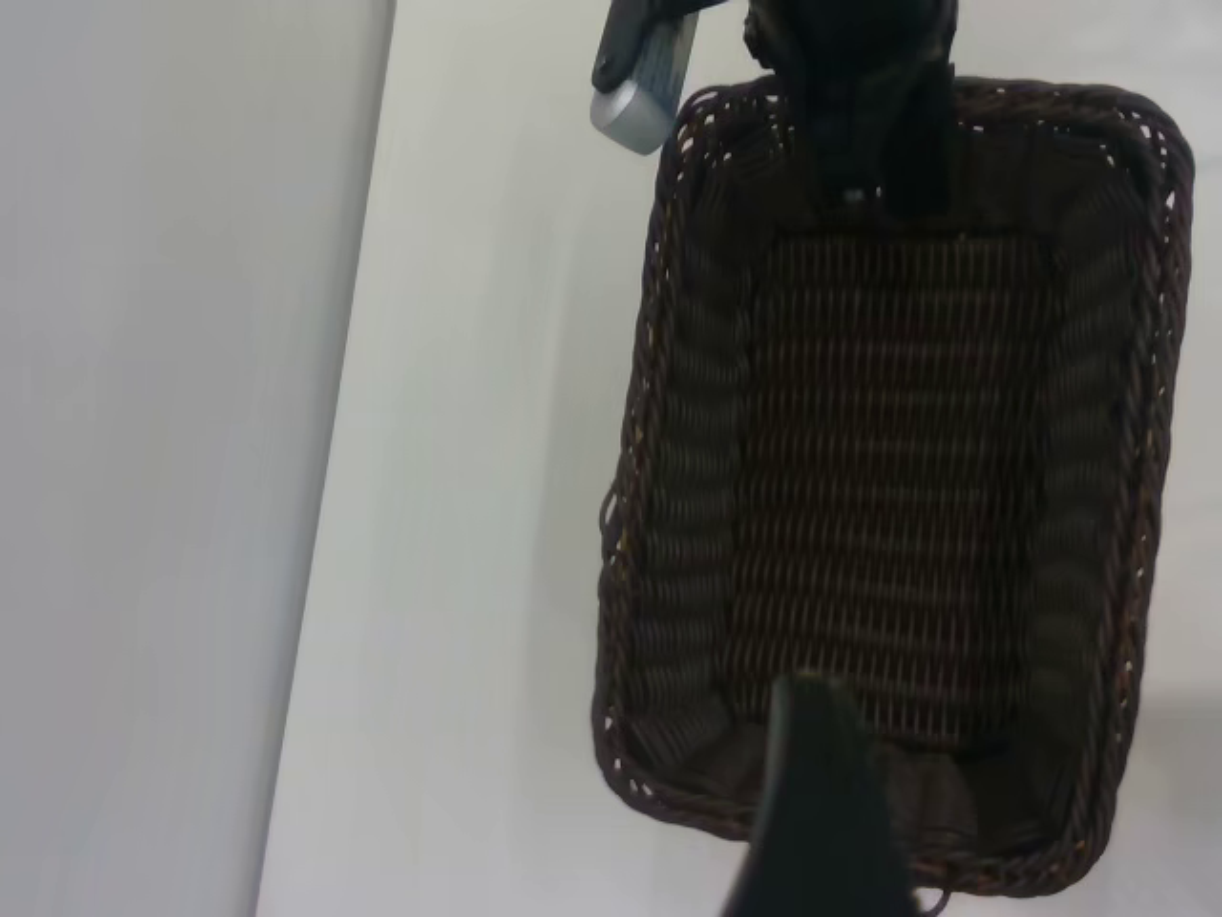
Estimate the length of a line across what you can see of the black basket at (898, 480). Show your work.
Actual span ≈ 21.4 cm
Edge pixels: (620, 440), (1160, 506)
Span in pixels = √((1160 − 620)² + (506 − 440)²) = 544 px
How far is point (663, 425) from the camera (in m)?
0.51
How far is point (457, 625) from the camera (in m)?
0.67
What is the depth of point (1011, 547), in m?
0.53
